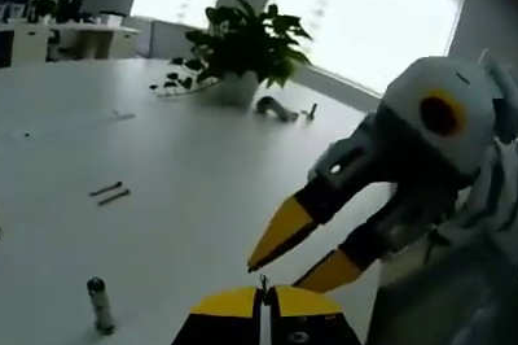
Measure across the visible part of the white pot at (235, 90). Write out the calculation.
Physical span ≈ 13.2 cm
Opposite edges: (217, 84), (255, 91)
Apparent span = √((255 − 217)² + (91 − 84)²) = 39 px
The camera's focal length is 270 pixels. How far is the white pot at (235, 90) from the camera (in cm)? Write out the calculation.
Depth = focal length × physical span / apparent span = 270 × 13.2 / 39 = 91.4 cm
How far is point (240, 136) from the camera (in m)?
0.665
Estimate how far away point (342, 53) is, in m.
2.330
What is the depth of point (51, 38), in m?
2.985
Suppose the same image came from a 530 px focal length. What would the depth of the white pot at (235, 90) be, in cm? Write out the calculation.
Depth = focal length × physical span / apparent span = 530 × 13.2 / 39 = 179.4 cm
